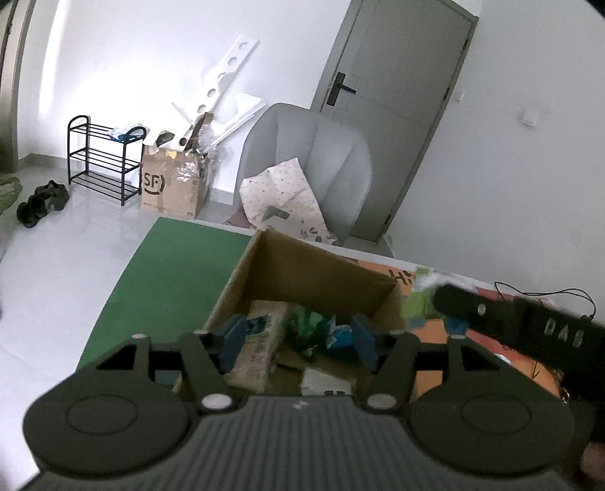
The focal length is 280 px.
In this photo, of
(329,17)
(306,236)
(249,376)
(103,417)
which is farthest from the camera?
(329,17)

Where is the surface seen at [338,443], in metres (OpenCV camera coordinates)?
(0.008, 0.037, 0.046)

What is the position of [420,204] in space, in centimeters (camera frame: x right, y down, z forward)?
(83.1, -33.5, 179.4)

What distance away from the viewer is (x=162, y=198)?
1.575 m

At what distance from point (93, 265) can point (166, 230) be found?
1132mm

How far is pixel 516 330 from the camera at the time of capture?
0.306ft

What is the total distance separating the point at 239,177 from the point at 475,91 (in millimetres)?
1561

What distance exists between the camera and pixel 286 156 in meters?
0.970

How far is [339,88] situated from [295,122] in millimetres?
880

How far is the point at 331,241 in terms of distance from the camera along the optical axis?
98.4cm

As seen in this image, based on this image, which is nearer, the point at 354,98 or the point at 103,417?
the point at 103,417

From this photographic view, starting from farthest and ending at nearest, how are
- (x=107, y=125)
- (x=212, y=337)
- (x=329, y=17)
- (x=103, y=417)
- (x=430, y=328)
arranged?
(x=107, y=125), (x=329, y=17), (x=430, y=328), (x=212, y=337), (x=103, y=417)

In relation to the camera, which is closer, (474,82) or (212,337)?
(212,337)

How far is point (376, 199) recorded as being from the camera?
2.038m

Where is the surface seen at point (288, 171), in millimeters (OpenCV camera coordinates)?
(-37, -286, 951)

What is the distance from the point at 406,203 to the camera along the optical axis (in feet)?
6.430

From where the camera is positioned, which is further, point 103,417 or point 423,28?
point 423,28

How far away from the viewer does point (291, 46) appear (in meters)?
1.386

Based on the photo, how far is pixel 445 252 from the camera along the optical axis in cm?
144.7

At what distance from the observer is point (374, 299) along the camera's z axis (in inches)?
11.62

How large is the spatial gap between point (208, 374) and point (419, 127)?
207.1 cm

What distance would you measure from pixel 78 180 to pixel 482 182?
2.680 metres

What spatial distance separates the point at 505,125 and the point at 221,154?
66.96 inches
